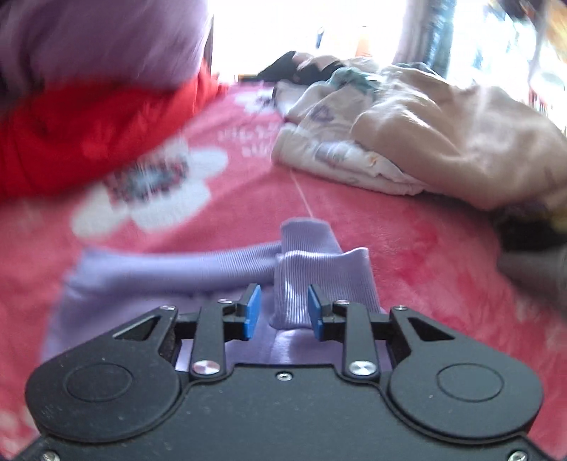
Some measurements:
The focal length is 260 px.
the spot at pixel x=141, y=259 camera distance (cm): 19.8
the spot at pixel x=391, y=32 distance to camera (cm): 158.8
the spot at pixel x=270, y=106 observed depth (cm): 57.8
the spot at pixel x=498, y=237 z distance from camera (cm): 32.1
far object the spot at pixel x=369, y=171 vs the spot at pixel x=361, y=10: spot at pixel x=361, y=10
